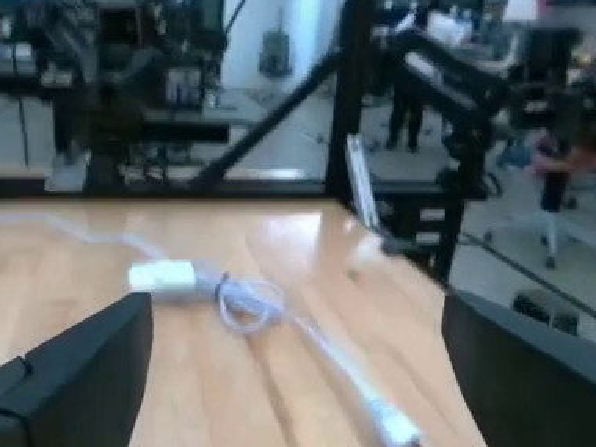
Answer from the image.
depth from camera for the spot at pixel (548, 391)
No need to be exact. Reply in plain English. Answer: The spot at pixel (548, 391) has a depth from the camera of 8 centimetres.
Depth-wise, which is further back, the spot at pixel (16, 394) or the spot at pixel (490, 135)? Reply in plain English. Answer: Of the spot at pixel (16, 394) and the spot at pixel (490, 135), the more remote from the camera is the spot at pixel (490, 135).
Using depth, how far is the spot at pixel (132, 279) from the spot at pixel (490, 135)? No need to be exact. Reply in plain English. Answer: Taking depth into account, the spot at pixel (132, 279) and the spot at pixel (490, 135) are 70 centimetres apart.
distance camera the spot at pixel (2, 85)
No need to be exact. Reply in plain English. Answer: The distance from the camera to the spot at pixel (2, 85) comes out to 103 centimetres.
